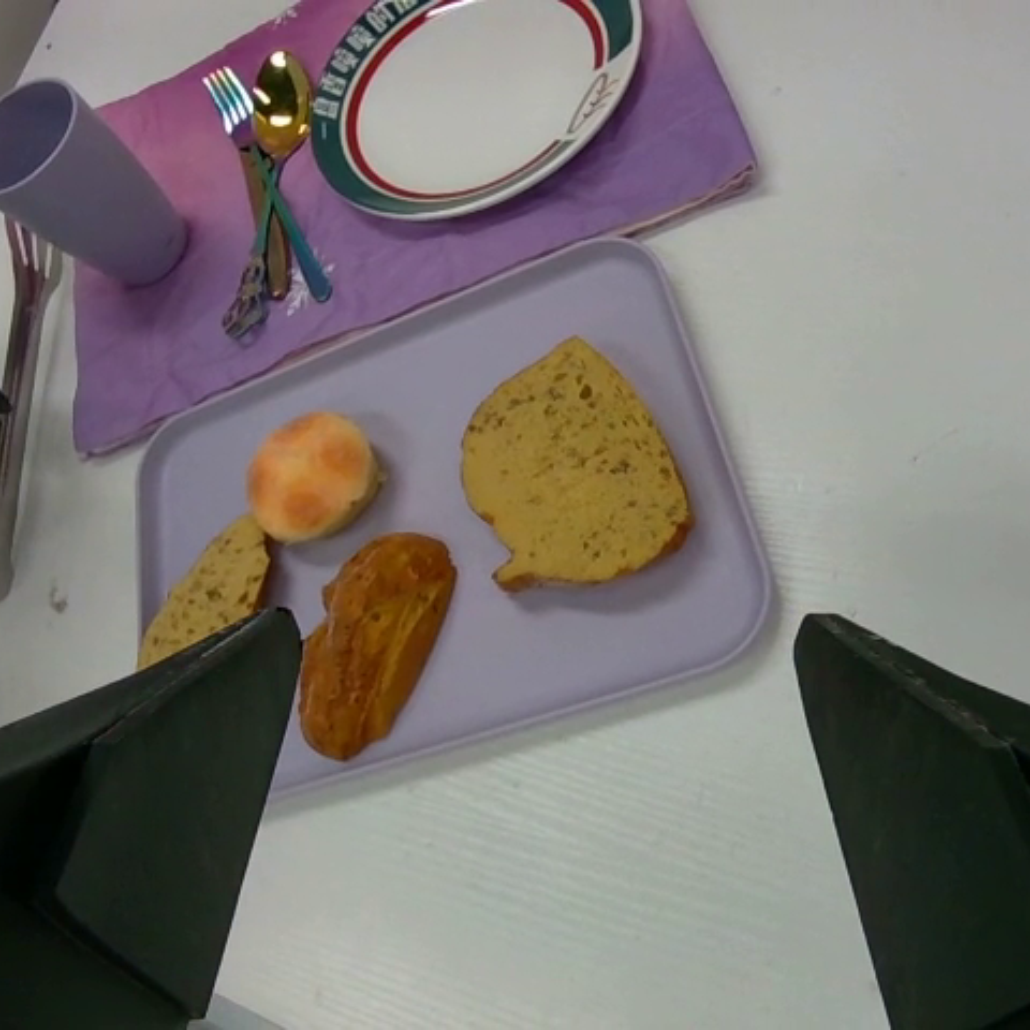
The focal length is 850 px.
Quick one: depth of the bun seen at (312, 477)?
A) 10 inches B) 15 inches
Answer:
B
Quick one: is the bun seen at (312, 477) under 1.4 inches wide?
A) No B) Yes
Answer:
A
